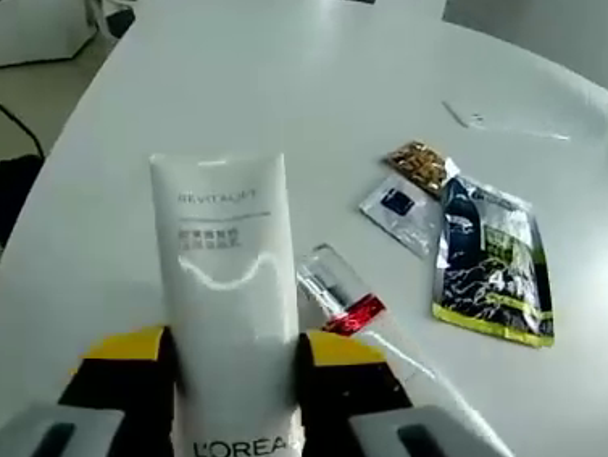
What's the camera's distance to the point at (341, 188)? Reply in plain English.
The z-distance from the camera to the point at (341, 188) is 264 millimetres.
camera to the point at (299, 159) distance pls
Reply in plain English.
The point at (299, 159) has a depth from the camera of 278 millimetres.
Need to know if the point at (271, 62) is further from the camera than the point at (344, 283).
yes
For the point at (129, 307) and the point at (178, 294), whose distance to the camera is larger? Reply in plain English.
Measured from the camera, the farther of the point at (129, 307) and the point at (178, 294) is the point at (129, 307).
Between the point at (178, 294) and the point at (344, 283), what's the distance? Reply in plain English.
Going straight from the point at (178, 294) to the point at (344, 283) covers 91 millimetres.
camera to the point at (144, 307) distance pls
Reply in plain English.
Relative to the camera, the point at (144, 307) sits at a depth of 172 millimetres.
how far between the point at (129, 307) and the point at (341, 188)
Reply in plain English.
Going straight from the point at (129, 307) to the point at (341, 188) covers 175 millimetres.
